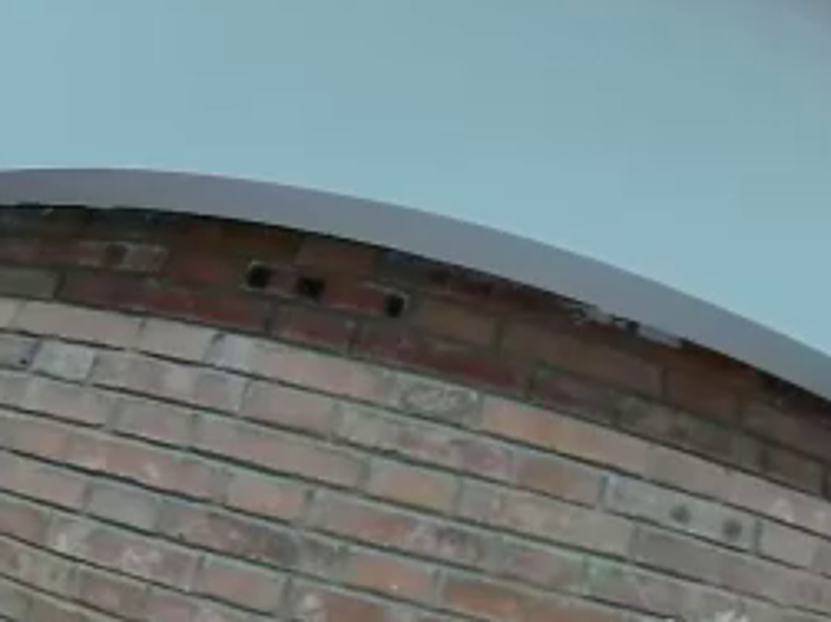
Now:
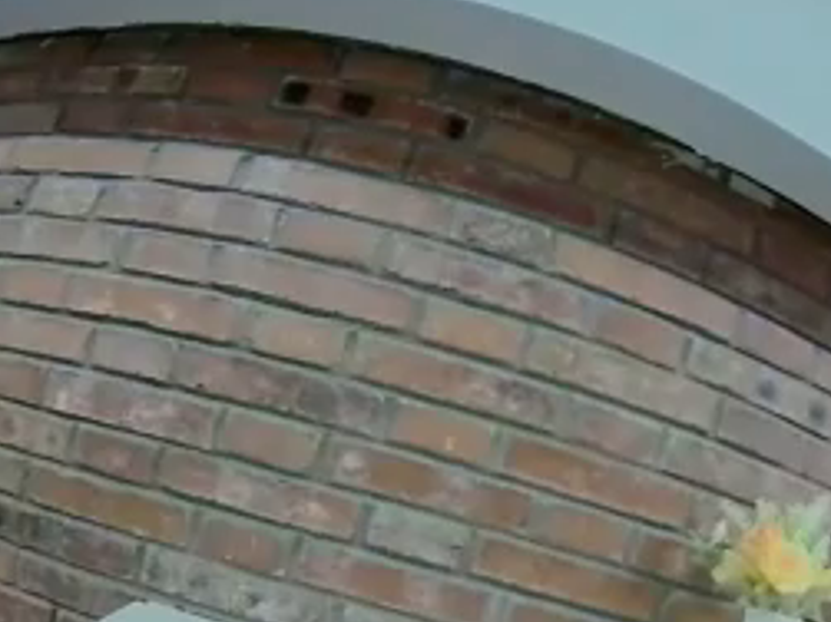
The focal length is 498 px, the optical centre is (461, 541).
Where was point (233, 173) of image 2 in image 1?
[207, 350]
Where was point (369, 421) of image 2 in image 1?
[325, 567]
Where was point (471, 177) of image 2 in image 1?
[407, 350]
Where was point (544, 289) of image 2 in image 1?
[472, 445]
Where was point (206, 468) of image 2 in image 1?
[187, 607]
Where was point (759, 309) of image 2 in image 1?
[669, 442]
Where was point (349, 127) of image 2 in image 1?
[304, 308]
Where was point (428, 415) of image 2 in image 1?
[376, 560]
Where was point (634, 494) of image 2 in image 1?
[560, 619]
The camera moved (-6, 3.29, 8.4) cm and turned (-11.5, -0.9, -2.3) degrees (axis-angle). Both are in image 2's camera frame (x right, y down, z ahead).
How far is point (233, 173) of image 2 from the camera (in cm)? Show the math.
Same point in image 1: (207, 350)
Lens distortion: too large to triangulate
Depth by eye ≈ 46.7 cm
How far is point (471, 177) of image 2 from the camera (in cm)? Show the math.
Same point in image 1: (407, 350)
Lens distortion: too large to triangulate
Depth by eye ≈ 48.6 cm
